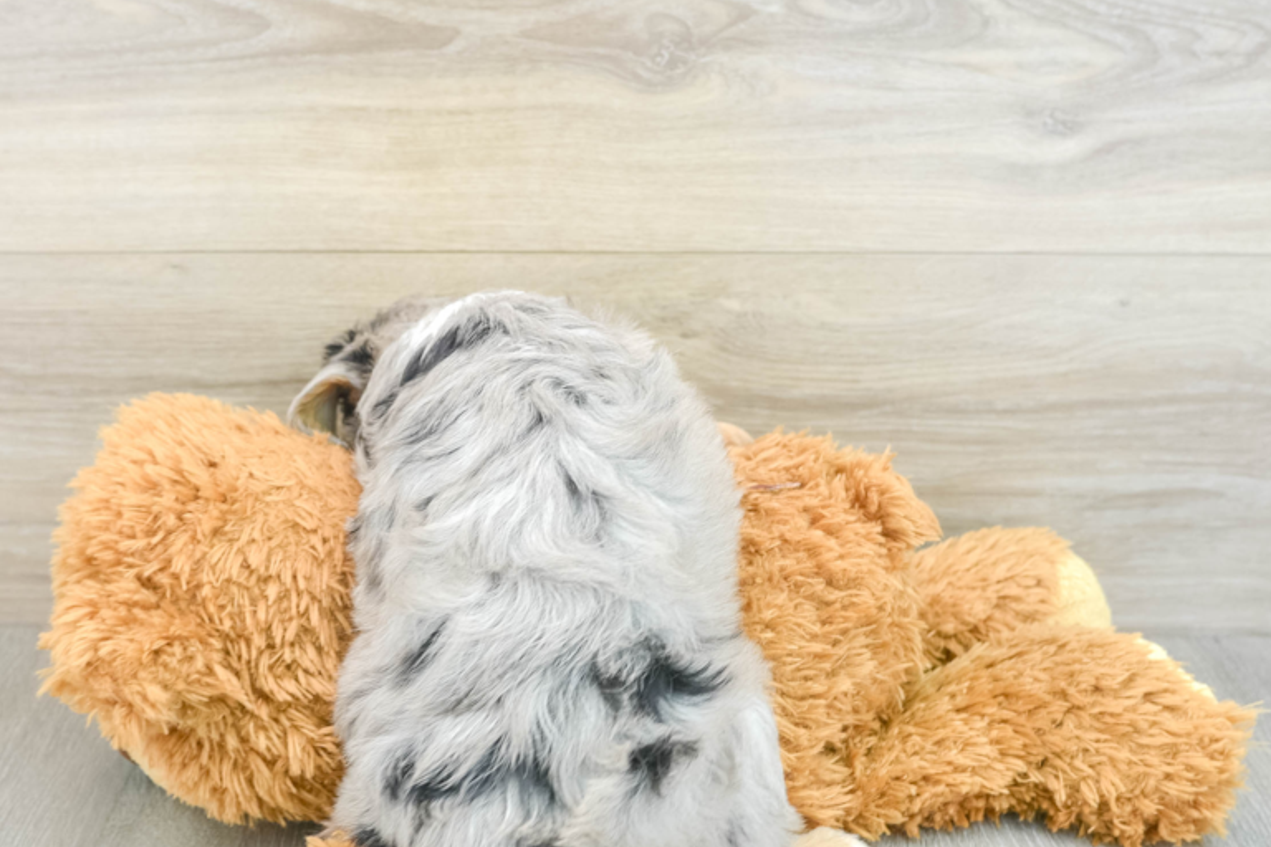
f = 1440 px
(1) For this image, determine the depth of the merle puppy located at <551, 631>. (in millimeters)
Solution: 471 mm
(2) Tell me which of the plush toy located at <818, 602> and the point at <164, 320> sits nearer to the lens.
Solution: the plush toy located at <818, 602>
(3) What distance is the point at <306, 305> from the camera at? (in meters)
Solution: 0.665 m
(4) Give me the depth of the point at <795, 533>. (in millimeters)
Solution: 560 mm
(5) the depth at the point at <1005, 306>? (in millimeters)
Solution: 662 mm
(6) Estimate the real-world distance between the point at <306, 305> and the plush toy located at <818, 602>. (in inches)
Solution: 10.9 in
